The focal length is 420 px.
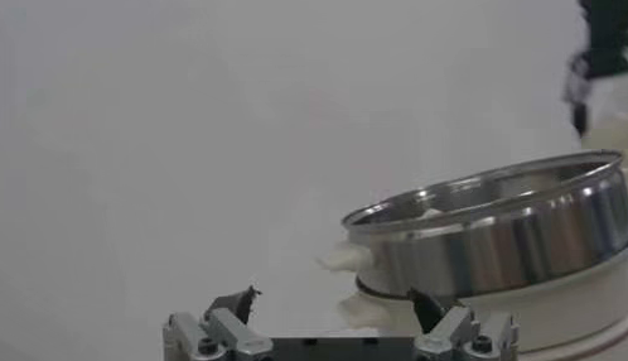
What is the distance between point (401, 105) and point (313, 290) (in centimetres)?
38.0

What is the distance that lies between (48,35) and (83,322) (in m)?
0.447

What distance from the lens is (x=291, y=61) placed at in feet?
2.420

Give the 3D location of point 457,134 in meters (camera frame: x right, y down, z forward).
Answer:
(0.280, -0.089, 0.817)

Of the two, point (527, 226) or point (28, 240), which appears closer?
point (527, 226)

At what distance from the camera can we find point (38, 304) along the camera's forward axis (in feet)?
2.042

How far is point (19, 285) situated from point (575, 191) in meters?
0.731

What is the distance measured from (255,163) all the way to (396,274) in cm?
41.3

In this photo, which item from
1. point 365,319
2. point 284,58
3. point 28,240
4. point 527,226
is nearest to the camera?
point 527,226

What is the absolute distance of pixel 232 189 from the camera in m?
0.703

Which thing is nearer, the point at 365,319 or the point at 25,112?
the point at 365,319

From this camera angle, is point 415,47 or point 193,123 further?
point 415,47

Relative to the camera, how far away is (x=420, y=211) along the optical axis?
1.823 ft

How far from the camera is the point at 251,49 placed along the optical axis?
2.364ft

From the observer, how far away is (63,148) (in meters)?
0.639

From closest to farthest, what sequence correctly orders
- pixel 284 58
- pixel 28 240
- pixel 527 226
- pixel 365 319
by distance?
1. pixel 527 226
2. pixel 365 319
3. pixel 28 240
4. pixel 284 58

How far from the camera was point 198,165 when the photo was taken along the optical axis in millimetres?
690

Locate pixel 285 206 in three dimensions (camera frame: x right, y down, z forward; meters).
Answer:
(-0.049, 0.046, 0.725)

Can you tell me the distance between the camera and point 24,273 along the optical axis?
0.619 metres

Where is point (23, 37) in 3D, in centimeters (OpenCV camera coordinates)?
(-44.1, -21.6, 63.1)

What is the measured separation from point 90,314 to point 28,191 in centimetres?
21.3

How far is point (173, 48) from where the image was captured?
687 mm

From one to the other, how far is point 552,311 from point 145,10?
69.3cm
